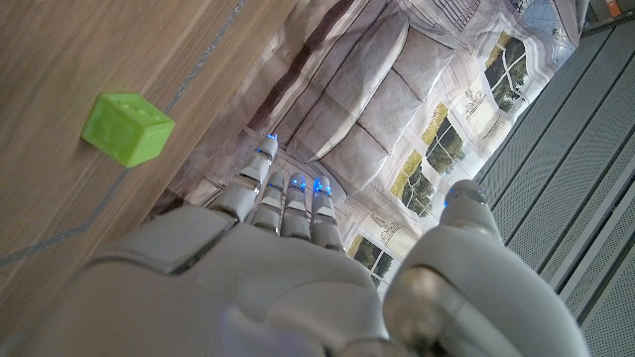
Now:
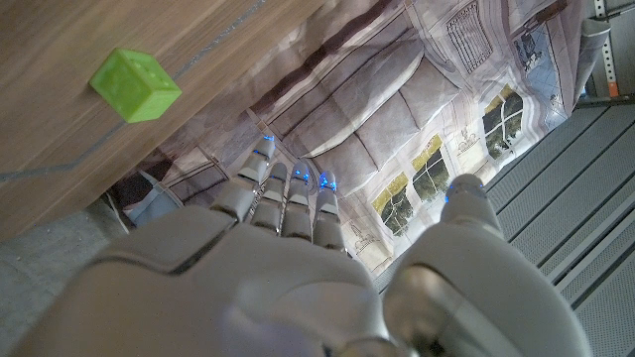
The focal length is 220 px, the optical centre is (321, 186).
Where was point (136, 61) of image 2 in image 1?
[123, 103]
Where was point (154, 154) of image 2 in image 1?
[164, 196]
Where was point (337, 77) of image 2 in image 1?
[327, 71]
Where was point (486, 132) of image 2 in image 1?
[492, 86]
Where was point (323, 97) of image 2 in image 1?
[317, 95]
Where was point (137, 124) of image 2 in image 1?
[140, 168]
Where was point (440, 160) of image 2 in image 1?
[449, 128]
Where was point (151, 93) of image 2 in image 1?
[144, 131]
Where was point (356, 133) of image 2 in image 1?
[358, 122]
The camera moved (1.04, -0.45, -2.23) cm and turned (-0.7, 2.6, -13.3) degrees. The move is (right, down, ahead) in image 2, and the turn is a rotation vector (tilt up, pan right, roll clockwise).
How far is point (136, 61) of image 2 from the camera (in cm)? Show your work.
Same point in image 1: (123, 103)
Lens distortion: small, but non-square pixels can throw off triangulation
Estimated depth ≈ 25.7 cm
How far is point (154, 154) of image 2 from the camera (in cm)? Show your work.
Same point in image 1: (164, 196)
Lens distortion: small
Corrected for the turn = (164, 196) rotated by (0.7, -2.6, 13.3) degrees = (151, 155)
Disparity in x = 151 - 154 = -3 px, too small to triangulate
Estimated depth ≈ 61.5 cm
